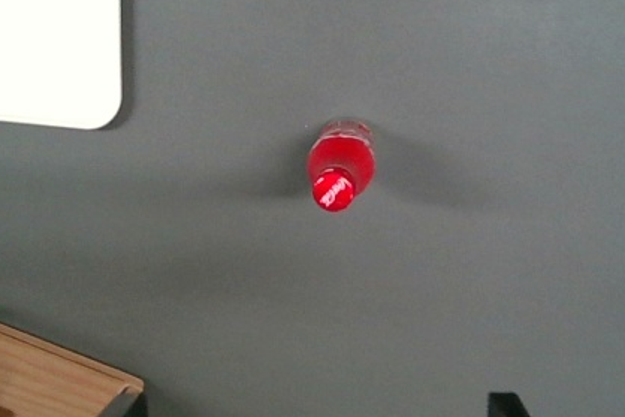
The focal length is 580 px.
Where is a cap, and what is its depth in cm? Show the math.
Location: (332, 189)
Endpoints: (327, 169), (339, 209)
Span in the image = √((339 − 327)² + (209 − 169)²) = 42 px
Real span ≈ 2.7 cm
Depth = focal length × real span / span in the image = 580 × 2.7 / 42 = 37.3 cm
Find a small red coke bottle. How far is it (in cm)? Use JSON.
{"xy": [343, 156], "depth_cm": 41.1}
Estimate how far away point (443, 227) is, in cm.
56.9
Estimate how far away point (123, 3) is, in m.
0.517
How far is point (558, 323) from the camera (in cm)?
59.4
